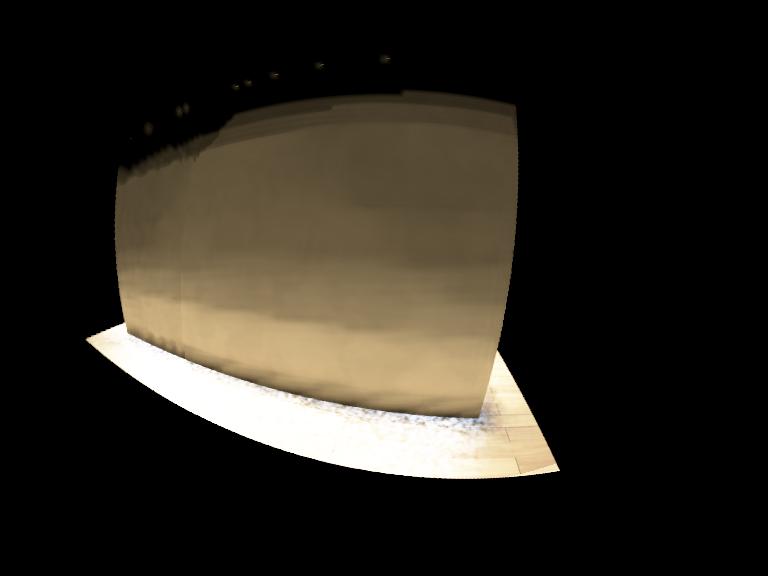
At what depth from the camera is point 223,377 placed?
6.538 ft

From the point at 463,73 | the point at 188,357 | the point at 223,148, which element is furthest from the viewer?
the point at 188,357

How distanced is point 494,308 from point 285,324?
1469 mm

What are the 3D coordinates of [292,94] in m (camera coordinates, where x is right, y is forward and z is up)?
(-0.667, 1.433, 1.410)

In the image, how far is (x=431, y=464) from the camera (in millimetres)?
1324

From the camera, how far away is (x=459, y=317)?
5.278 feet

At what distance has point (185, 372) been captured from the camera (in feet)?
6.280

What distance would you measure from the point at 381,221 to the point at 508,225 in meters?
0.794

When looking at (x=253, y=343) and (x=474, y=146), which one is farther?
(x=253, y=343)

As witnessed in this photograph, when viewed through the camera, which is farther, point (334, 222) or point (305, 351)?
point (305, 351)

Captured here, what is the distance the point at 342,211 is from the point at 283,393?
5.028ft

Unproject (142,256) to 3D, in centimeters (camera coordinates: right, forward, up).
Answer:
(-267.5, 196.3, 34.9)

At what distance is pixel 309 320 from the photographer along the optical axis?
1.768 metres

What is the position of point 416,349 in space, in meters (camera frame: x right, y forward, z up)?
(0.219, 1.697, -0.414)

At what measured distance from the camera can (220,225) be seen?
1725 millimetres

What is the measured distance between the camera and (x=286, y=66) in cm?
138.0

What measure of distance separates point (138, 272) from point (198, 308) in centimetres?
120.1

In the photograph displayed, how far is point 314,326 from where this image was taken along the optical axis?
1772 millimetres

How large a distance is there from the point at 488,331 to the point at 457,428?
76.2cm

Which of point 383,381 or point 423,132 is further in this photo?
point 383,381

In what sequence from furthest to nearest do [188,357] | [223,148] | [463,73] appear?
[188,357] → [223,148] → [463,73]

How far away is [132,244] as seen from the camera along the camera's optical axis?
196.7 cm

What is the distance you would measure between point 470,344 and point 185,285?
2469 millimetres
